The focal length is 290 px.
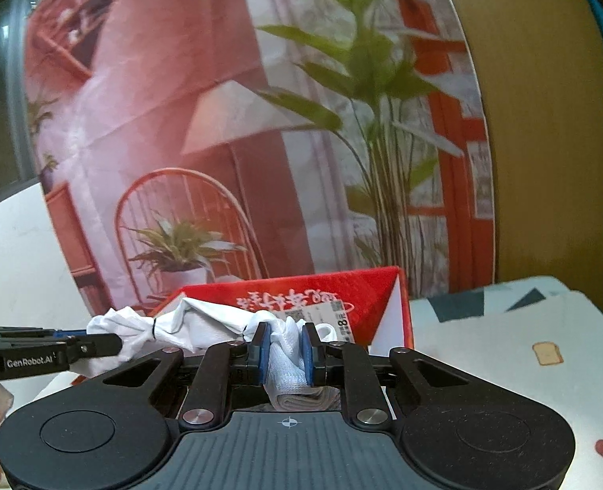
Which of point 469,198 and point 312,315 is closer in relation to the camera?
point 312,315

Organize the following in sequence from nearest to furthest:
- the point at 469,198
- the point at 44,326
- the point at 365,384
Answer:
the point at 365,384
the point at 469,198
the point at 44,326

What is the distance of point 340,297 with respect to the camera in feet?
1.11

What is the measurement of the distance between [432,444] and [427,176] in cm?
52.6

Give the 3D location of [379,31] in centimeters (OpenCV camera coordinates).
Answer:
(14.5, -38.6, 41.7)

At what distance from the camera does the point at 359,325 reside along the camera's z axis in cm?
34.1

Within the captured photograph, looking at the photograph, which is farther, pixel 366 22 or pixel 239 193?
pixel 239 193

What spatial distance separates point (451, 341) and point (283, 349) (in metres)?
0.32

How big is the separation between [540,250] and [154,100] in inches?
33.87

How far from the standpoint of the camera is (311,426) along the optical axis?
0.05 metres

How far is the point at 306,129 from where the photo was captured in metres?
0.52

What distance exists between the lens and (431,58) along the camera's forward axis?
16.39 inches

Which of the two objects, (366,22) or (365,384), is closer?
(365,384)

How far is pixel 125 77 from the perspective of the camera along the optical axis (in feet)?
1.73

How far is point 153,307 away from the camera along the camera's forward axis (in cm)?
75.8

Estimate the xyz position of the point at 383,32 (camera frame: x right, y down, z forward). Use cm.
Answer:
(15.2, -38.3, 41.7)

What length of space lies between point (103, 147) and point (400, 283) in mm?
740

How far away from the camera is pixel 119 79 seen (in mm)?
528

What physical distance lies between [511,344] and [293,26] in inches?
24.43

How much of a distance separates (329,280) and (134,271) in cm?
62.8

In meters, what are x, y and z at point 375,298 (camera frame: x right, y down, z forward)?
(0.085, 0.061, 0.326)

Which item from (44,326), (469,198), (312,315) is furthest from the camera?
(44,326)

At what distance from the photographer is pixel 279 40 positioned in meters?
0.46
